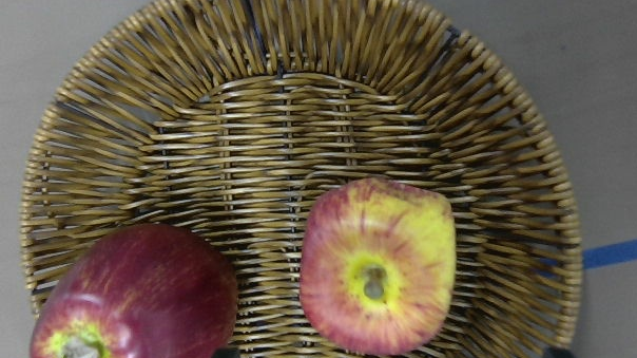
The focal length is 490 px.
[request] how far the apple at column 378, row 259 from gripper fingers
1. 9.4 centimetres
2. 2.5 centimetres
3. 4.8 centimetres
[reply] 2
